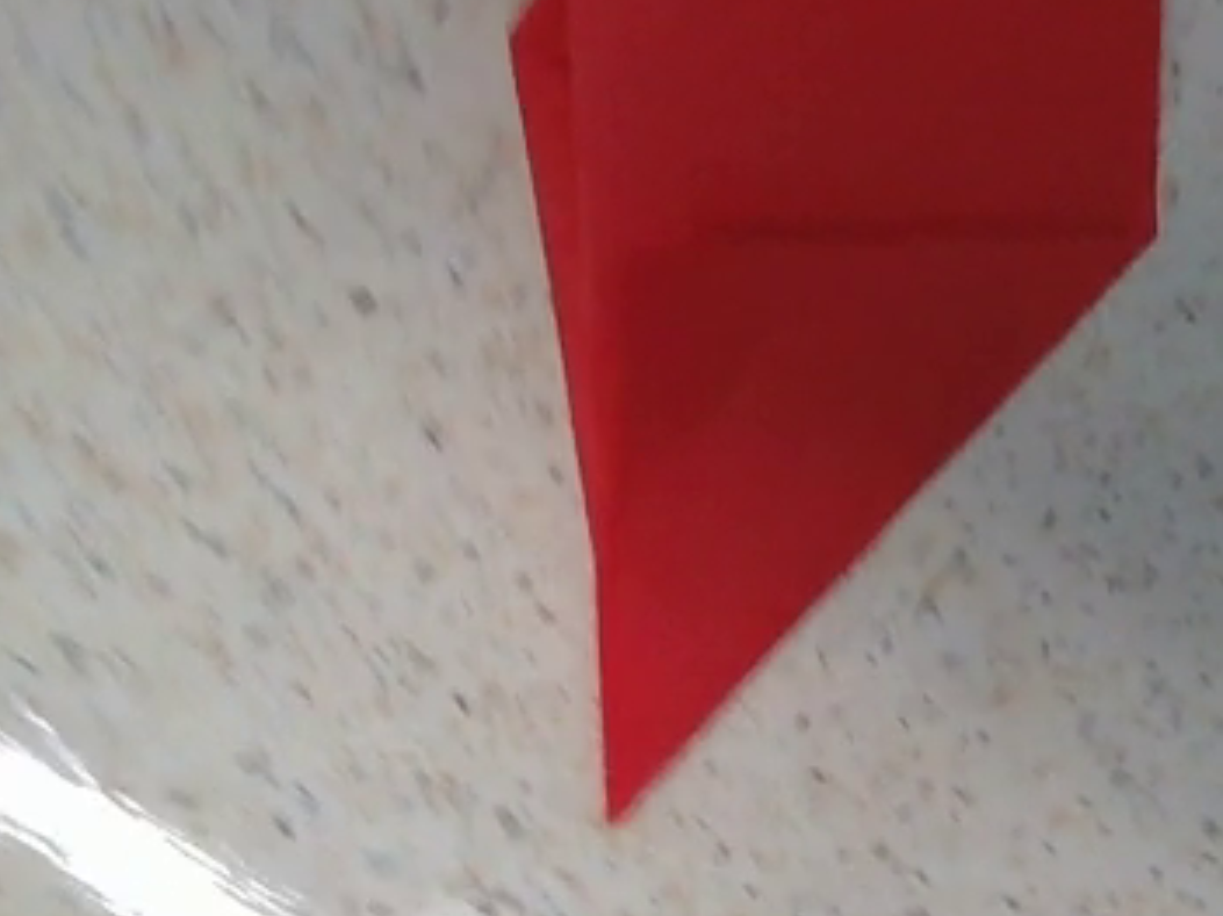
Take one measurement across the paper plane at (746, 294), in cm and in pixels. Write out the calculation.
True size ≈ 8.8 cm
Edges: (555, 294), (1099, 294)
Size in pixels = 1099 − 555 = 544 px
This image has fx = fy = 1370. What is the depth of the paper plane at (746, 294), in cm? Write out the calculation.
Depth = focal length × true size ÷ size in pixels = 1370 × 8.8 ÷ 544 = 22.2 cm
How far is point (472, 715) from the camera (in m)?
0.225
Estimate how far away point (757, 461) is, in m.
0.218
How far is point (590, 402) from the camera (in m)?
0.214
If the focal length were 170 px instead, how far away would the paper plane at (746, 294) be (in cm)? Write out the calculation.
Depth = focal length × true size ÷ size in pixels = 170 × 8.8 ÷ 544 = 2.8 cm
